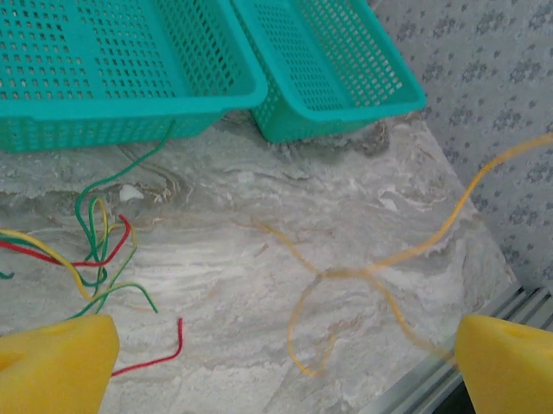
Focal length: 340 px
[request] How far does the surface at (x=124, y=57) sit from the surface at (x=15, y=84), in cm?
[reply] 11.6cm
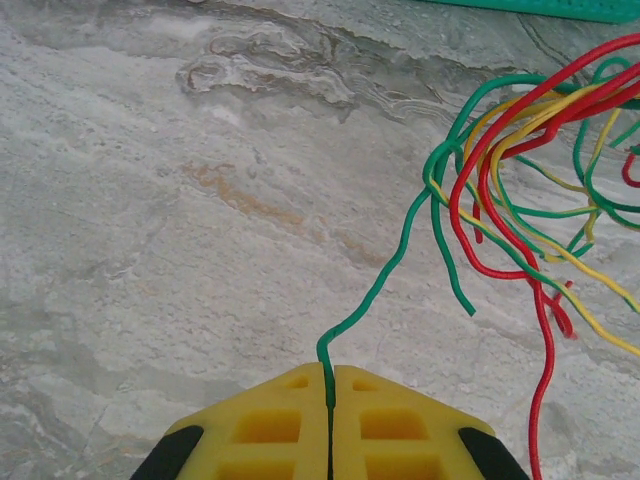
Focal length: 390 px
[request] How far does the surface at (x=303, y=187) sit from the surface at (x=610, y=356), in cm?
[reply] 20.5cm
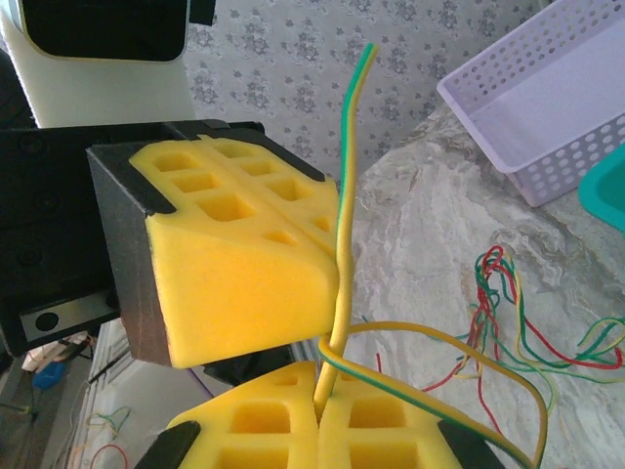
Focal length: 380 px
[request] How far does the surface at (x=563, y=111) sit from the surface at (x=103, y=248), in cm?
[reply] 58.4cm
